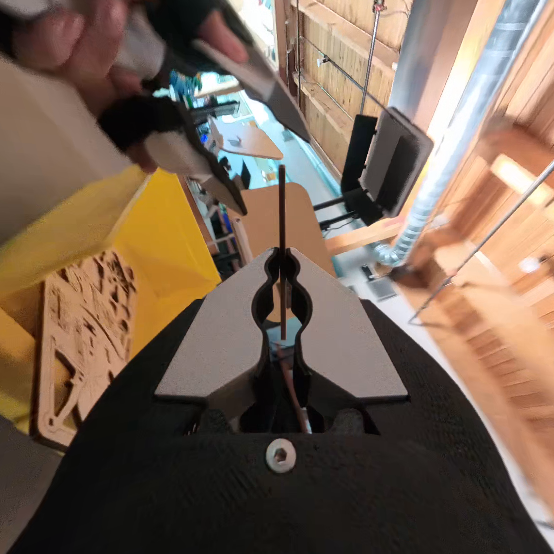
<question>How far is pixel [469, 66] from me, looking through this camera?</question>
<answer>191.5 centimeters</answer>
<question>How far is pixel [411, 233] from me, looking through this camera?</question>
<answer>288.5 centimeters</answer>
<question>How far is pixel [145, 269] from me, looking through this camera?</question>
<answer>40.1 centimeters</answer>
